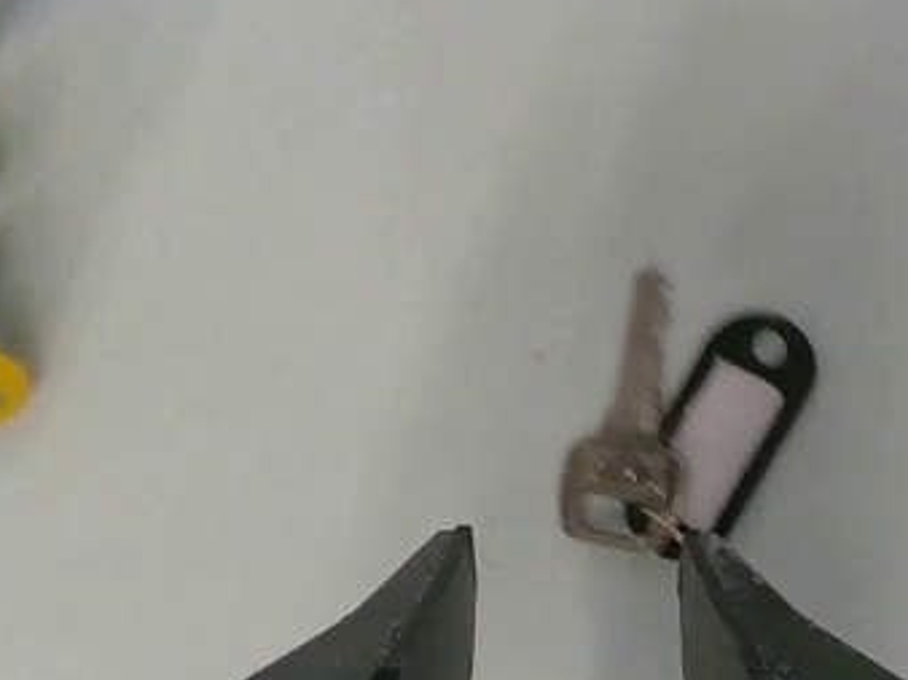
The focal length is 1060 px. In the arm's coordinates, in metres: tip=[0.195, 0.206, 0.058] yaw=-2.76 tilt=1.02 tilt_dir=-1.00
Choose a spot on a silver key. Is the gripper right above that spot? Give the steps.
Silver key: pixel (621, 469)
Going straight down, the gripper lands at: (657, 551)
Gap right in the image ~ -0.007 m
Gap up in the image ~ 0.015 m
Image right, in the arm's axes = (cos(yaw), sin(yaw)) = (cos(-2.76), sin(-2.76)) = (-0.928, -0.372)
Image up, in the arm's axes = (-sin(yaw), cos(yaw)) = (0.372, -0.928)
Move = gap right * image right + gap up * image up = -0.007 * (-0.928, -0.372) + 0.015 * (0.372, -0.928) = (0.012, -0.011) m
Target = tip + move = (0.195, 0.206) + (0.012, -0.011) = (0.207, 0.195) m
Length of the move = sqrt(0.012**2 + (-0.011)**2) = 0.016 m
Lined up (within 0.02 m)? 0.016 < 0.02, so yes
